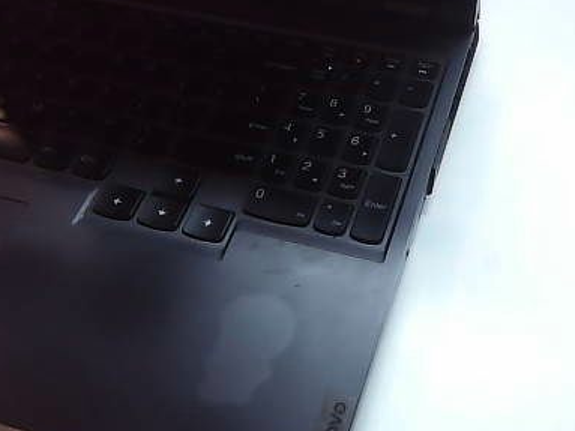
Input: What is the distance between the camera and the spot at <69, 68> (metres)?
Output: Approximately 0.350 metres
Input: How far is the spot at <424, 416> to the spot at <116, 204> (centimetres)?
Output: Approximately 15.5 centimetres
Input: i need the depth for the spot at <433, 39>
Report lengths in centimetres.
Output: Approximately 33.0 centimetres
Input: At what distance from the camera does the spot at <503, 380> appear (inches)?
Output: Approximately 9.9 inches
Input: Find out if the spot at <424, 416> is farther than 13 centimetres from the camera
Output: Yes
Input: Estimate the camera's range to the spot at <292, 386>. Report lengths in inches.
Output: Approximately 9.5 inches
